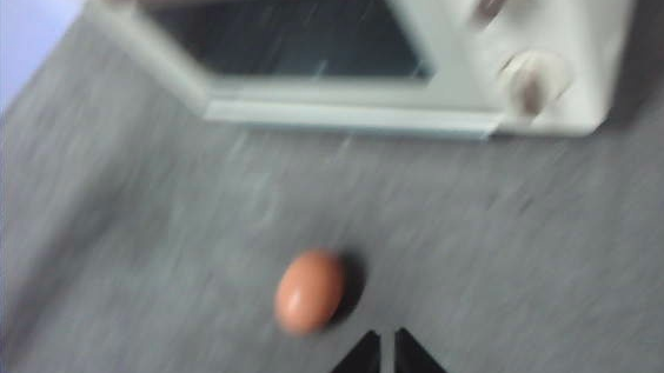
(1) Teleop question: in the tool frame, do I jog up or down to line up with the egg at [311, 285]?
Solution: down
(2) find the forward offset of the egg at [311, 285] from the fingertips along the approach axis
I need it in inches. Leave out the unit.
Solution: 8
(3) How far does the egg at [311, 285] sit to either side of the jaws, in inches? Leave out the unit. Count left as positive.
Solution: 2
